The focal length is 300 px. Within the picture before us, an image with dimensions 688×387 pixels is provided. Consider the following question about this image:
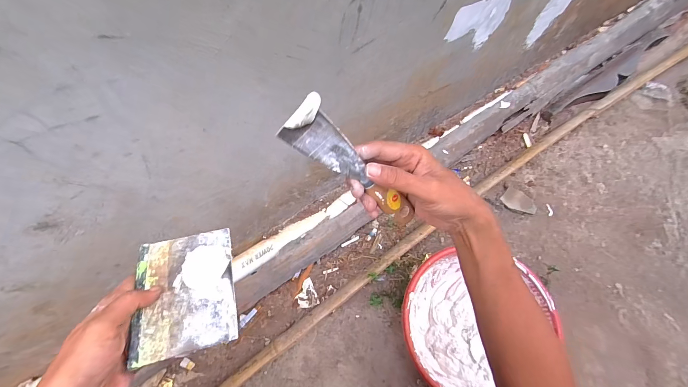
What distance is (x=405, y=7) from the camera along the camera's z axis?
14.22 inches

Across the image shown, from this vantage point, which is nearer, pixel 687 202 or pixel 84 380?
pixel 84 380

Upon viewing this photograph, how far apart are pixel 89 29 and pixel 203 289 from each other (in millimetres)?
227

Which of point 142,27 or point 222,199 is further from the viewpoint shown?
point 222,199

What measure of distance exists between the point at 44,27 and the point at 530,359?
18.61 inches

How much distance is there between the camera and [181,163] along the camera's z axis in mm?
355

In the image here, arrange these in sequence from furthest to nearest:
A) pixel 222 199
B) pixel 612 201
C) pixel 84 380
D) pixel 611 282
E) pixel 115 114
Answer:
pixel 612 201, pixel 611 282, pixel 222 199, pixel 115 114, pixel 84 380

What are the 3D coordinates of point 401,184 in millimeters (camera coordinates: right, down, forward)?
(50, -7, 263)

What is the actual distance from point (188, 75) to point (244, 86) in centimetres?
5.7

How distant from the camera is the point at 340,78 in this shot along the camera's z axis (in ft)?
1.283

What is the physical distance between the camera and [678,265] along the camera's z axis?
63.0 cm

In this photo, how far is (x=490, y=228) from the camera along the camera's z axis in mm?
287

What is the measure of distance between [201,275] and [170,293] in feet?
0.100

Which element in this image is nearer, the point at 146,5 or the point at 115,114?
the point at 146,5

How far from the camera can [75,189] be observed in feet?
0.992

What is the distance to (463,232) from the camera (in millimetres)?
299

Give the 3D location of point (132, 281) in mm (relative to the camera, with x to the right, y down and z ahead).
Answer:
(-204, 85, 291)

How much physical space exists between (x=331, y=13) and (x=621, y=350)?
30.49 inches

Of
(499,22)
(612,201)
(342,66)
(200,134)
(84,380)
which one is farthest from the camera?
(612,201)

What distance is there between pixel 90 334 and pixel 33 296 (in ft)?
0.862

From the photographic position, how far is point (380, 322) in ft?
1.945

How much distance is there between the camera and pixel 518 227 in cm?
66.6

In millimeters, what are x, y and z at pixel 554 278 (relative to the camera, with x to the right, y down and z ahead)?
(440, 177, 626)
